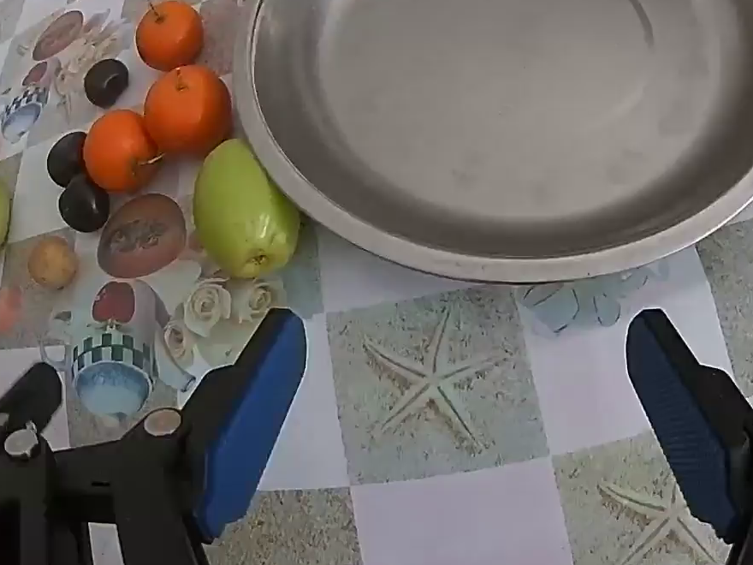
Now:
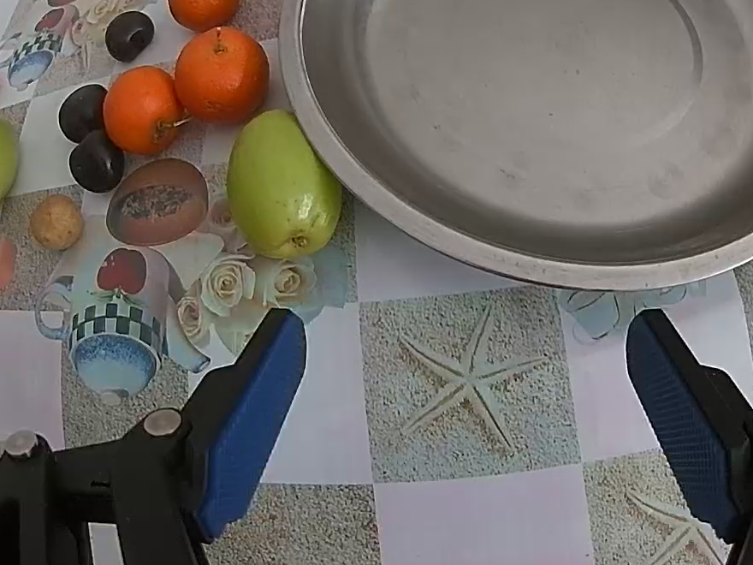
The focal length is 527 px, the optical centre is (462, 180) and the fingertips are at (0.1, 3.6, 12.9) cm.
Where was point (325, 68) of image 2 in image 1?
[277, 94]
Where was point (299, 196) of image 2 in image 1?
[256, 218]
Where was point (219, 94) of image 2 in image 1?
[184, 129]
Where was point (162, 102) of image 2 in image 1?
[135, 141]
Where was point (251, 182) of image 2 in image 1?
[212, 209]
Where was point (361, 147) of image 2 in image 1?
[311, 166]
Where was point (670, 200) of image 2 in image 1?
[627, 184]
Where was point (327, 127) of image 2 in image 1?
[277, 150]
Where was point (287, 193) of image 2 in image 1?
[244, 215]
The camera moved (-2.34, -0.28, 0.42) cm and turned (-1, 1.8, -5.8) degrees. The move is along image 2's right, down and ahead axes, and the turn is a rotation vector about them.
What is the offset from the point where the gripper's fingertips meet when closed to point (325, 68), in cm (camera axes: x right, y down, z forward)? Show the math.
Match in image 1: (277, 94)
Lens distortion: too large to triangulate
Estimated depth ~ 18.7 cm
Right of the camera ~ -5.0 cm
Down from the camera ~ -4.1 cm
Offset = (right, down, depth) - fingertips = (-5.0, -4.1, 18.7) - (0.1, 3.6, 12.9) = (-5.1, -7.7, 5.8) cm
Between the fingers? no
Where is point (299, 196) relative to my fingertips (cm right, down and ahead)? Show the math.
Match in image 1: (256, 218)
Lens distortion: too large to triangulate
Estimated depth ~ 15.7 cm
Right of the camera = (x - centre x) * depth / focal length = (299 - 462) * 15.7 / 527 = -4.9 cm
Down from the camera = (y - centre y) * depth / focal length = (196 - 180) * 15.7 / 527 = 0.5 cm
Offset = (right, down, depth) - fingertips = (-4.9, 0.5, 15.7) - (0.1, 3.6, 12.9) = (-5.0, -3.1, 2.8) cm
Between the fingers? no
